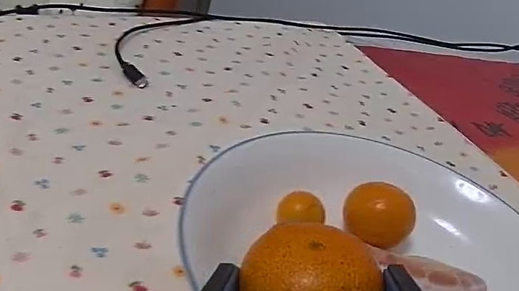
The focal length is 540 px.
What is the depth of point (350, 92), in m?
0.502
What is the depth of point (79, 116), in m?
0.328
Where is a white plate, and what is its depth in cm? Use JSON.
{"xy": [466, 225], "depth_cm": 31.3}
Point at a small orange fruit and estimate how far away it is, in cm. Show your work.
Location: (377, 212)
Endpoints: (349, 193), (409, 233)
Size in the image = √((409 - 349)² + (233 - 193)²) = 72 px
Actual size ≈ 3.8 cm
Depth = focal length × actual size / size in the image = 540 × 3.8 / 72 = 28.5 cm
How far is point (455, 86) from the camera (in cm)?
62.3
